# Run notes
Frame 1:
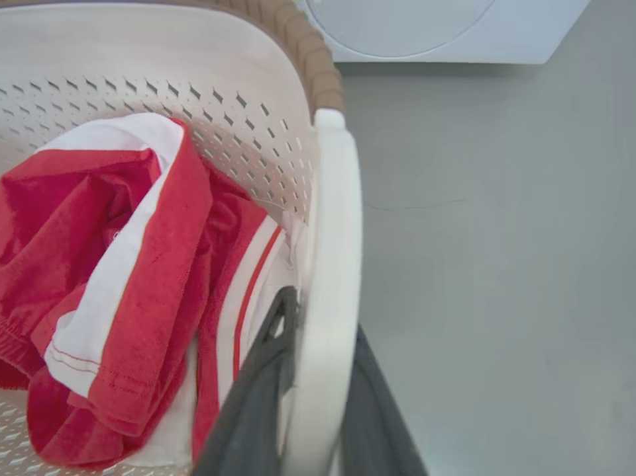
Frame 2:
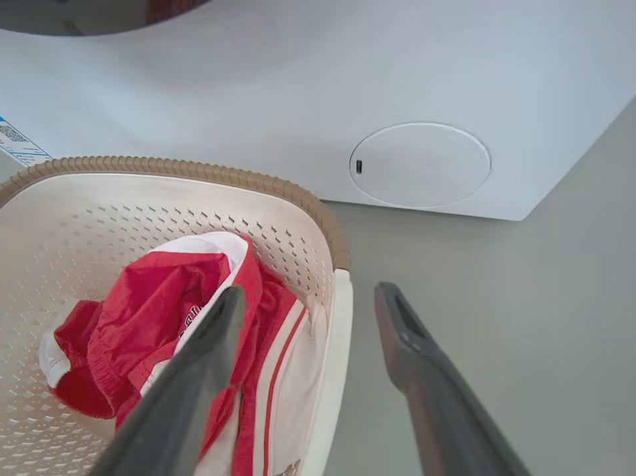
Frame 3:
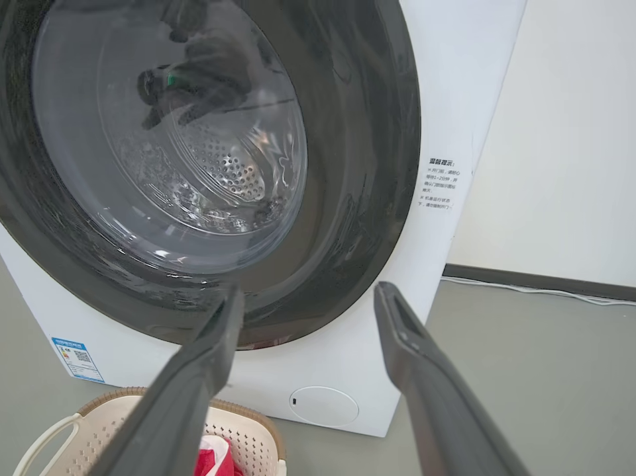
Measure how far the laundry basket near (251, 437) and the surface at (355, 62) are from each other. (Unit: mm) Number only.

444

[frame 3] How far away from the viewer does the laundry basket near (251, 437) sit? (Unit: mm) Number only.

420

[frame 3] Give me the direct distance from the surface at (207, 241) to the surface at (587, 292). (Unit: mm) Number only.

922

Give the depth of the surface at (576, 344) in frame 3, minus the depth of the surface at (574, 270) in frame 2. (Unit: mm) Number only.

415

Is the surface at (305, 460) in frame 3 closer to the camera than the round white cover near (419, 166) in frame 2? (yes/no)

No.

